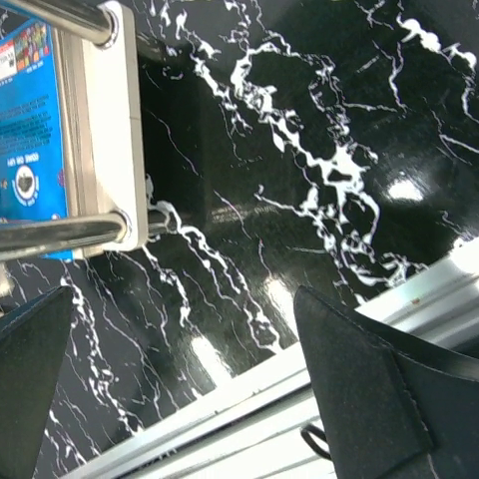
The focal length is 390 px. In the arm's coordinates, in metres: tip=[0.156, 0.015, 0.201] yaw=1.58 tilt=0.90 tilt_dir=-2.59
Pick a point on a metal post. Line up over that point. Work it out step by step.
Metal post: pixel (79, 19)
Spot straight below the gripper: (318, 240)
Offset right in the picture: about -0.147 m
Offset up in the picture: about 0.164 m
Picture right, in the arm's axes = (cos(yaw), sin(yaw)) = (cos(1.58), sin(1.58)) = (-0.009, 1.000)
Picture up, in the arm's axes = (-sin(yaw), cos(yaw)) = (-1.000, -0.009)
Move = offset right * picture right + offset up * picture up = -0.147 * (-0.009, 1.000) + 0.164 * (-1.000, -0.009) = (-0.163, -0.148) m
New position = tip + move = (0.156, 0.015) + (-0.163, -0.148) = (-0.007, -0.133) m
Distance to move = sqrt((-0.163)^2 + (-0.148)^2) = 0.220 m
Already lined up (within 0.02 m)? 0.220 >= 0.02, so no
